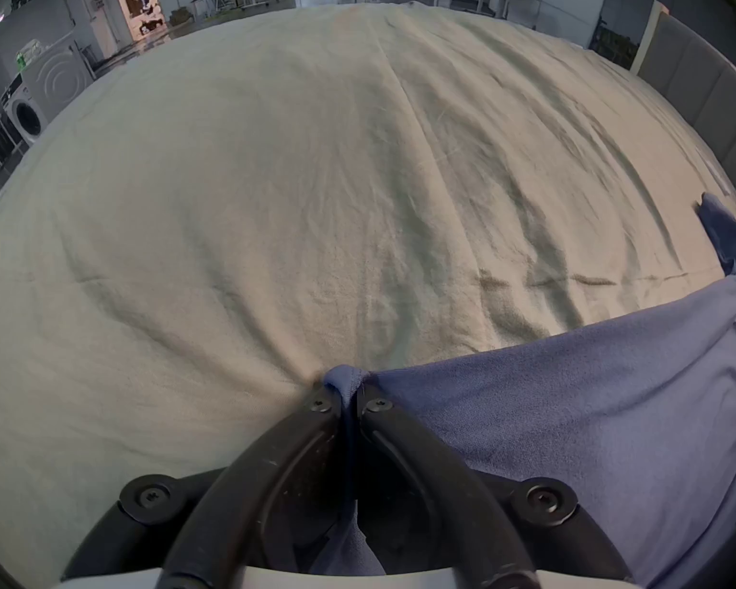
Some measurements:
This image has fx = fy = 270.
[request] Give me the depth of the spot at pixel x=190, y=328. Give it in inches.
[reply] Approximately 4.0 in.
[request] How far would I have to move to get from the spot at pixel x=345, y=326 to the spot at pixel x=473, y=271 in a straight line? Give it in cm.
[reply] That's roughly 6.1 cm.
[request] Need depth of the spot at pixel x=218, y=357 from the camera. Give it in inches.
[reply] Looks like 3.9 in.
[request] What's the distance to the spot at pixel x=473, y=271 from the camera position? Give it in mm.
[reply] The spot at pixel x=473, y=271 sits about 116 mm away.
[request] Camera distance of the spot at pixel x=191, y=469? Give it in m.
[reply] Estimated at 0.081 m.
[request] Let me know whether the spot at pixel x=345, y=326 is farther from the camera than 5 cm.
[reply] yes
